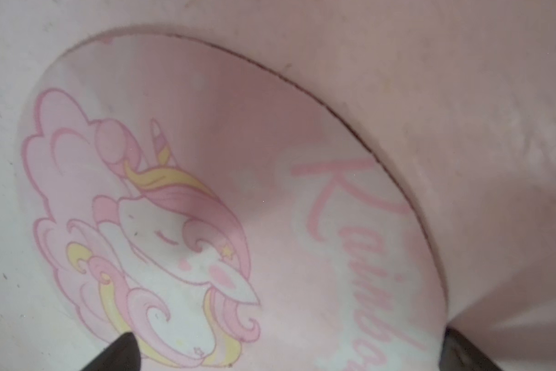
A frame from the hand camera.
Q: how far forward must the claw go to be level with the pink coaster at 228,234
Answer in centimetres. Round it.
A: 2 centimetres
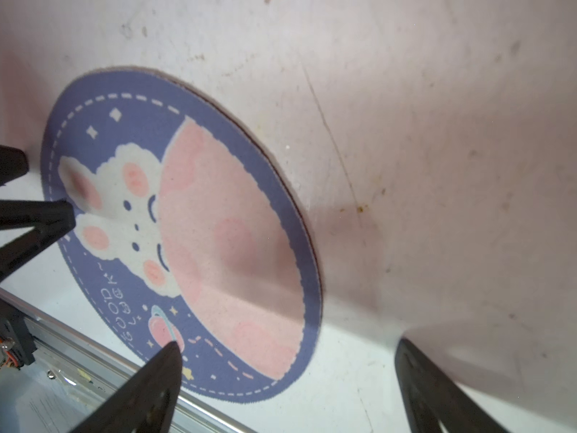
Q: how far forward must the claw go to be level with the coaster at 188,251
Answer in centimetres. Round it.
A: 4 centimetres
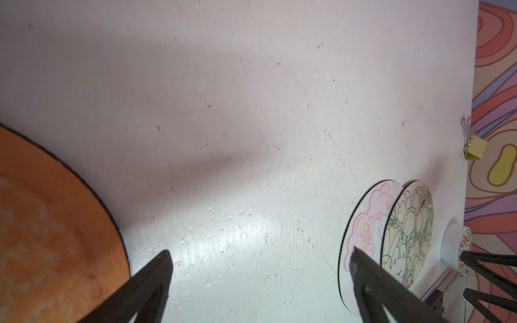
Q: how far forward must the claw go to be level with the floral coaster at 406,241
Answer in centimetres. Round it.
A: 14 centimetres
